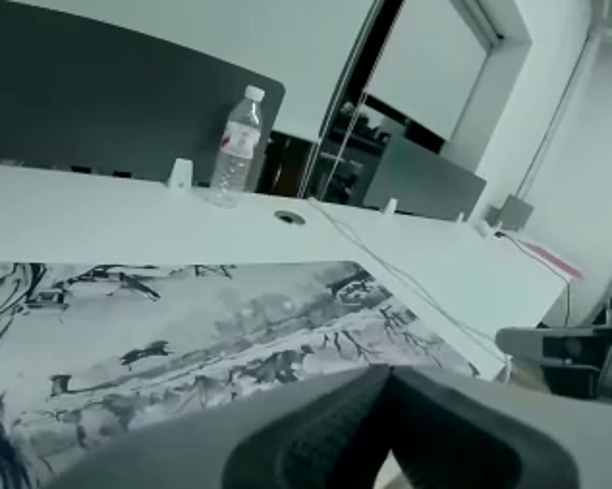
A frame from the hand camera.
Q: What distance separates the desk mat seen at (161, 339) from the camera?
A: 269 mm
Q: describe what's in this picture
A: A tilted gripper view of a white office desk with an ink-painting style mat, a plastic bottle, dark divider panels, a loose cable and part of a black chair at the right.
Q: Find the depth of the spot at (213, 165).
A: 594 mm
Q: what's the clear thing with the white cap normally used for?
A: It's normally used for holding drinking water or another beverage.
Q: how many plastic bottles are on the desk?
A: Just one
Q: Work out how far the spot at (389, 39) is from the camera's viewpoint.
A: 884 mm
